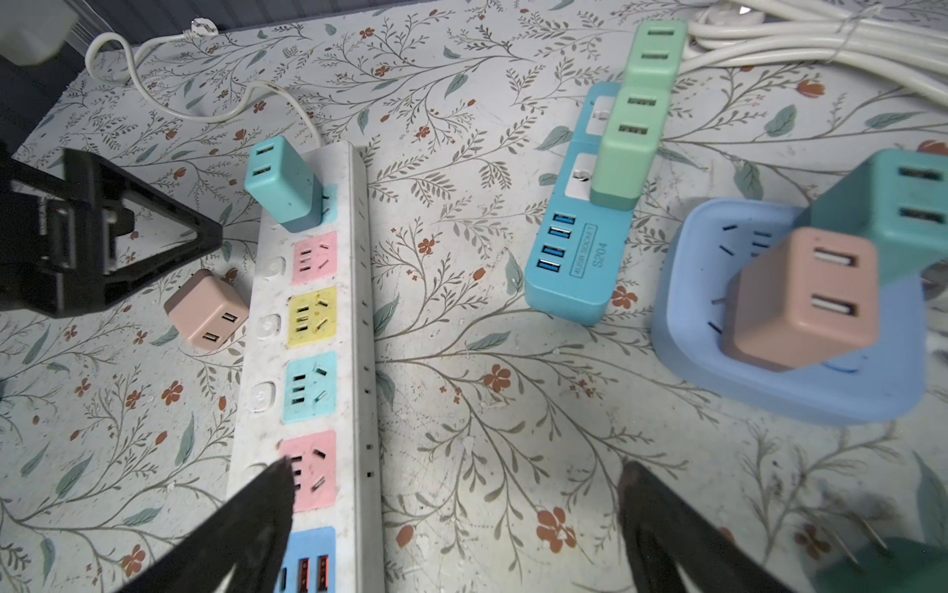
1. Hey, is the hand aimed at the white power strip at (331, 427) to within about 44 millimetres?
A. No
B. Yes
A
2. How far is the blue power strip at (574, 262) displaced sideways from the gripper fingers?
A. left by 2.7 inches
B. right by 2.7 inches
B
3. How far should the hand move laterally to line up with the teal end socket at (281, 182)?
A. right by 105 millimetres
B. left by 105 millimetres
B
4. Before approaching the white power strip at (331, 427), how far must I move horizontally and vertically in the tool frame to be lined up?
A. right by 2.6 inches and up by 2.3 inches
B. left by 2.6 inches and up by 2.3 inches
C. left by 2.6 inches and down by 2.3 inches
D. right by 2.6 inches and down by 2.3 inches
C
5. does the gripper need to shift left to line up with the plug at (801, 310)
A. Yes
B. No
B
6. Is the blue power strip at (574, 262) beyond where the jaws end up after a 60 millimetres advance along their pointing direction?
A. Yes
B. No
A
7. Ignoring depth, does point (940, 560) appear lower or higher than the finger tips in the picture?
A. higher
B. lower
B
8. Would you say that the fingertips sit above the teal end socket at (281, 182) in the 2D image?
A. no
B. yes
A
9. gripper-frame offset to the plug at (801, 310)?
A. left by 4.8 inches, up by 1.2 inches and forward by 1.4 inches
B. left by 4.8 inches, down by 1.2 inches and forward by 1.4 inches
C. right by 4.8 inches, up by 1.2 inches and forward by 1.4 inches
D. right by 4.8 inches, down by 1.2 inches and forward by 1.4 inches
C
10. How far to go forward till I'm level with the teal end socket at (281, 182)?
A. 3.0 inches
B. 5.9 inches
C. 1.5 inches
B
